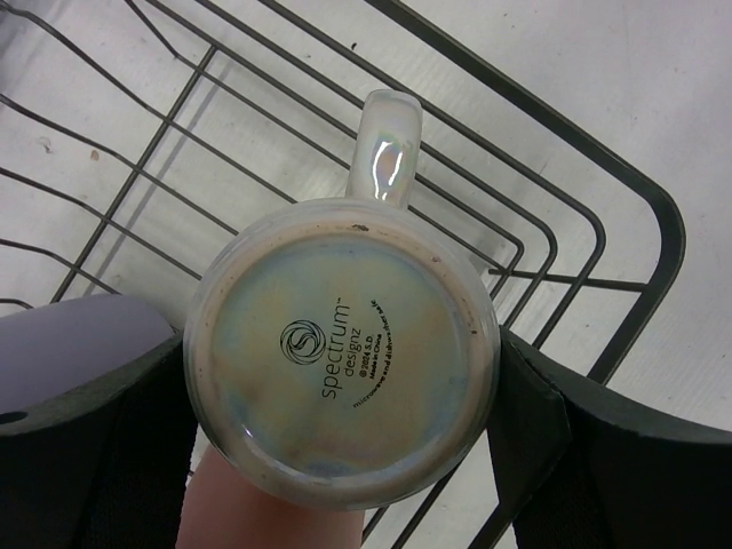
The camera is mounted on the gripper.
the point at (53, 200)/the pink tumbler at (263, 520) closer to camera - The pink tumbler at (263, 520).
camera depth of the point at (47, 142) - 247 mm.
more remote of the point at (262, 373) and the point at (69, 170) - The point at (69, 170).
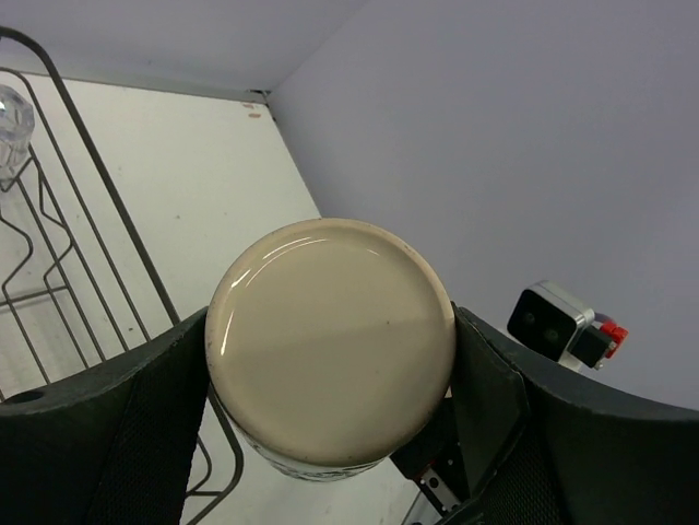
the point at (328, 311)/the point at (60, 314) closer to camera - The point at (328, 311).
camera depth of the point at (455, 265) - 726 mm.
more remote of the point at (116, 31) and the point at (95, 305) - The point at (116, 31).
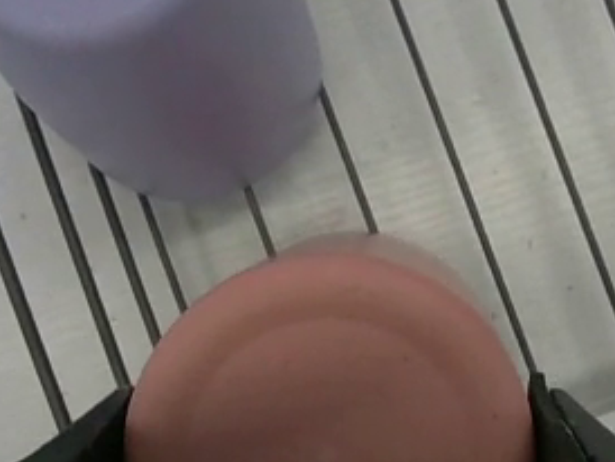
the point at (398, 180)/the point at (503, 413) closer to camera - The point at (503, 413).
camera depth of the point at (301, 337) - 120 mm.
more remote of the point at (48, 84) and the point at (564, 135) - The point at (564, 135).
